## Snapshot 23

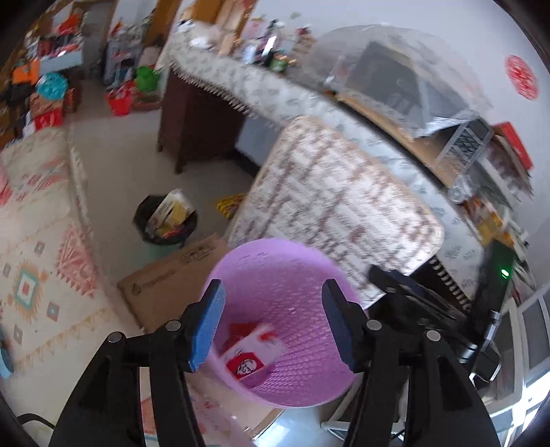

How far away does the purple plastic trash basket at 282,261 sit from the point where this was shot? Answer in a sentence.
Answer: The range from the camera to the purple plastic trash basket at 282,261 is 298 mm.
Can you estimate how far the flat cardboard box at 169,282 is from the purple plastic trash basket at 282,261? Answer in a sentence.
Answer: The 3D distance between the purple plastic trash basket at 282,261 and the flat cardboard box at 169,282 comes to 284 mm.
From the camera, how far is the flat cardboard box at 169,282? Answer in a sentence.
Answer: The flat cardboard box at 169,282 has a depth from the camera of 420 mm.
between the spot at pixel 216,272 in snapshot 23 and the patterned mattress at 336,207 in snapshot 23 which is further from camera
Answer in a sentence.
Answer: Between the spot at pixel 216,272 in snapshot 23 and the patterned mattress at 336,207 in snapshot 23, the object deeper in the scene is the patterned mattress at 336,207 in snapshot 23.
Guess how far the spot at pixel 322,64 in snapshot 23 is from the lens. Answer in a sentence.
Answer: The estimated depth of the spot at pixel 322,64 in snapshot 23 from the camera is 615 mm.
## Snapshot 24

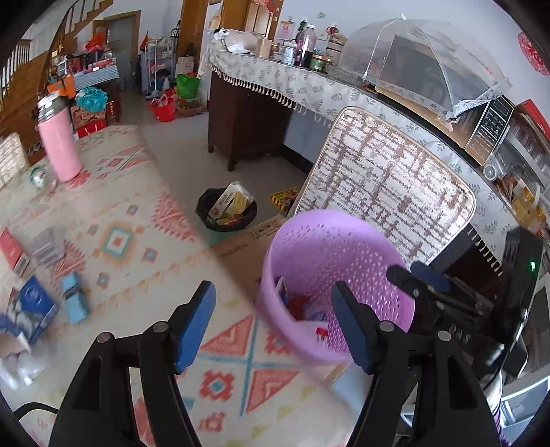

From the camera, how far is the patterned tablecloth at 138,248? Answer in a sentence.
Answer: The patterned tablecloth at 138,248 appears at a camera distance of 226 mm.
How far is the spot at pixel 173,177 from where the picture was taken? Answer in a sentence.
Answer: The spot at pixel 173,177 sits 1443 mm from the camera.
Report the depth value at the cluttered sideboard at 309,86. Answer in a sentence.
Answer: The depth at the cluttered sideboard at 309,86 is 751 mm.
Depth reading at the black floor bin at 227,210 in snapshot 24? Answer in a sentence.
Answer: The black floor bin at 227,210 in snapshot 24 has a depth from the camera of 983 mm.
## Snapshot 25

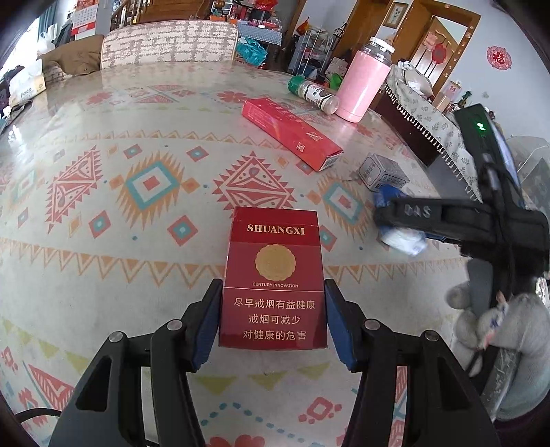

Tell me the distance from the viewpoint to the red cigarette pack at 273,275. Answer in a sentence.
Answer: The camera is separated from the red cigarette pack at 273,275 by 113 mm.
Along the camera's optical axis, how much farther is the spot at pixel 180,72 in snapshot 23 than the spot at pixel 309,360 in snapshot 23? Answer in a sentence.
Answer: The front-to-back separation from the spot at pixel 309,360 in snapshot 23 back to the spot at pixel 180,72 in snapshot 23 is 644 mm.
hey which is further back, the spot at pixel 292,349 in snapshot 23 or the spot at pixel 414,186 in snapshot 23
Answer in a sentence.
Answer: Between the spot at pixel 414,186 in snapshot 23 and the spot at pixel 292,349 in snapshot 23, the one that lies farther from the camera is the spot at pixel 414,186 in snapshot 23.
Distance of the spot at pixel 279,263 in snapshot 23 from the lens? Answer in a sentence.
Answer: The camera is separated from the spot at pixel 279,263 in snapshot 23 by 298 mm.
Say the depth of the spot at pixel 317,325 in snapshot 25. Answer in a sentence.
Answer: The spot at pixel 317,325 in snapshot 25 lies at roughly 101 mm from the camera.
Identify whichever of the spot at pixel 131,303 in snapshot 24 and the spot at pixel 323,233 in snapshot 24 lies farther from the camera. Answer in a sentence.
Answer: Out of the spot at pixel 131,303 in snapshot 24 and the spot at pixel 323,233 in snapshot 24, the one further from the camera is the spot at pixel 323,233 in snapshot 24.
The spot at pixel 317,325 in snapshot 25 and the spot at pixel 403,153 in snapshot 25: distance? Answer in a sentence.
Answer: Taking depth into account, the spot at pixel 317,325 in snapshot 25 and the spot at pixel 403,153 in snapshot 25 are 431 mm apart.
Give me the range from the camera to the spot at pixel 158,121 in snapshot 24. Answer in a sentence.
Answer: The distance from the camera to the spot at pixel 158,121 in snapshot 24 is 2039 mm.
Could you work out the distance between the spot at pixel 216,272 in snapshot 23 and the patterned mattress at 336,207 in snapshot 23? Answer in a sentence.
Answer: The distance of the spot at pixel 216,272 in snapshot 23 from the patterned mattress at 336,207 in snapshot 23 is about 295 mm.
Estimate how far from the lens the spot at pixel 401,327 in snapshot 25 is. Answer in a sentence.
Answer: The image puts the spot at pixel 401,327 in snapshot 25 at a depth of 146 mm.
